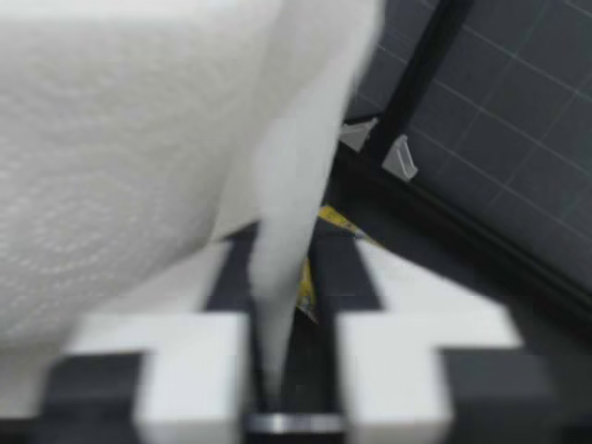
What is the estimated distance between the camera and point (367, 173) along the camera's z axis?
0.55 m

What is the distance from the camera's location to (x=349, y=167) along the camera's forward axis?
54.8cm

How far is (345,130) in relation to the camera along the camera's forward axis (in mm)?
567
